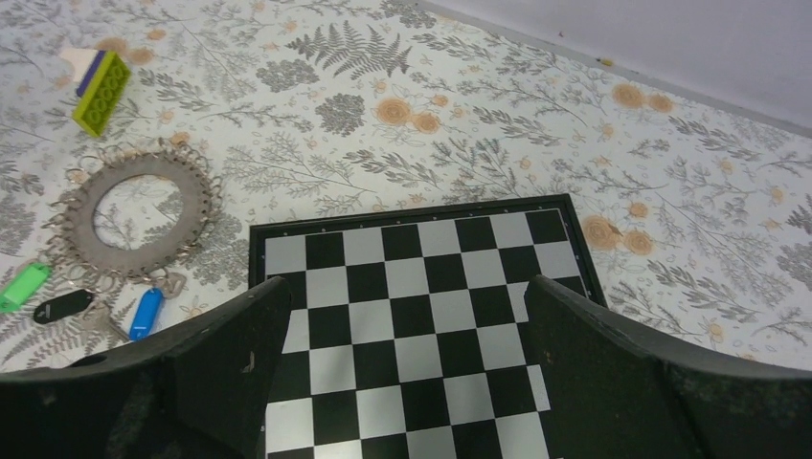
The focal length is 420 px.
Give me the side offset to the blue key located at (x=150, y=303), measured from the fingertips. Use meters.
Close to 0.231 meters to the left.
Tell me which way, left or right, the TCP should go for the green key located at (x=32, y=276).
The answer is left.
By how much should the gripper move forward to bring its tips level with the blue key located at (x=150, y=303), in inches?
That'd be 4.2 inches.
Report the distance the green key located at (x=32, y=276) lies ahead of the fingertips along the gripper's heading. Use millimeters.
Estimated 129 millimeters.
